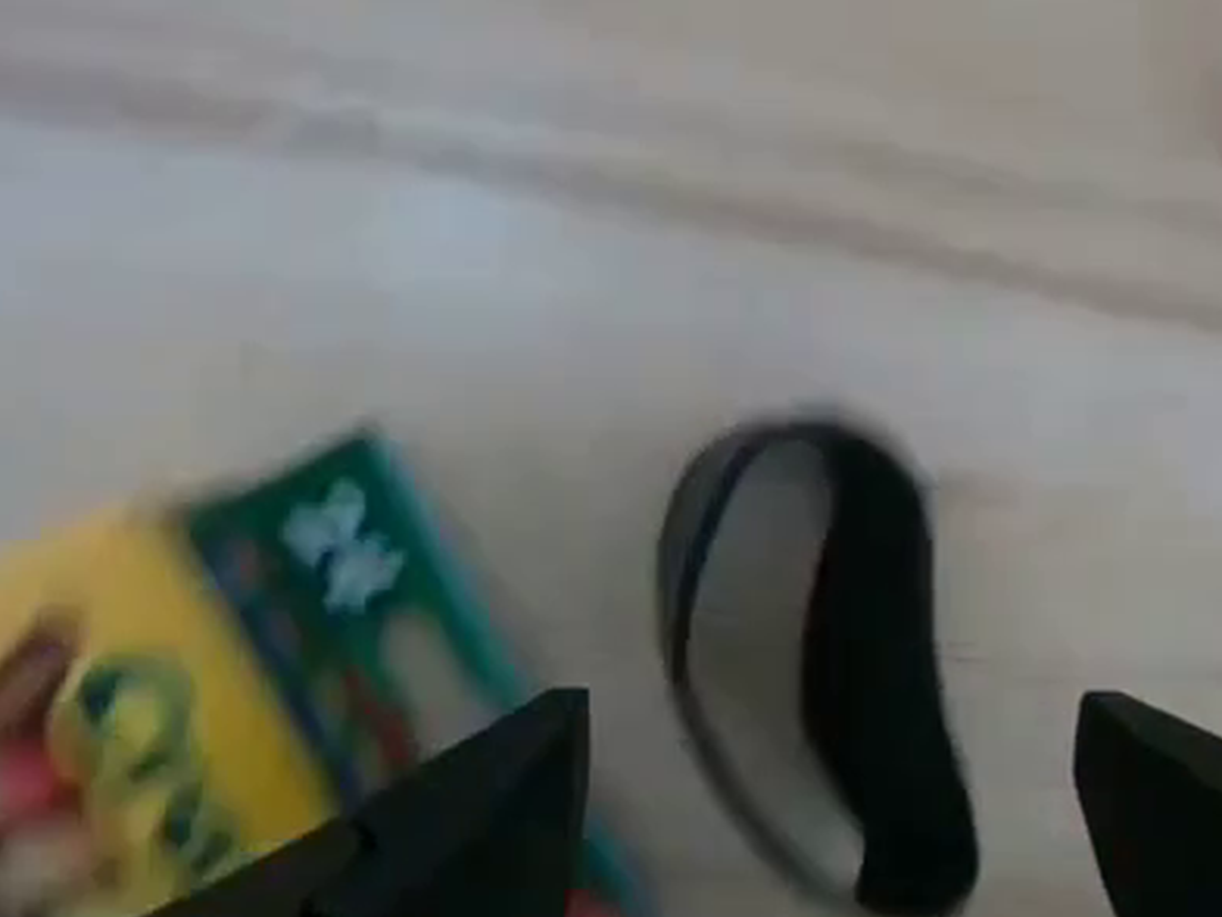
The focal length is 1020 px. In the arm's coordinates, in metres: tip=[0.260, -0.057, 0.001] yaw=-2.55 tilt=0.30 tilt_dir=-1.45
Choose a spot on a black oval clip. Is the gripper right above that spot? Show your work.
Black oval clip: pixel (818, 662)
Going straight down, the gripper lands at: (809, 697)
Error right in the image ≈ 0.001 m
Error up in the image ≈ 0.004 m
Image right, in the arm's axes = (cos(yaw), sin(yaw)) = (cos(-2.55), sin(-2.55)) = (-0.830, -0.558)
Image up, in the arm's axes = (-sin(yaw), cos(yaw)) = (0.558, -0.830)
Move = error right × image right + error up × image up = 0.001 × (-0.830, -0.558) + 0.004 × (0.558, -0.830) = (0.001, -0.004) m
New position = tip + move = (0.260, -0.057) + (0.001, -0.004) = (0.261, -0.061) m
Length of the move = √(0.001² + (-0.004)²) = 0.004 m
Lined up (within 0.02 m)? 0.004 < 0.02, so yes
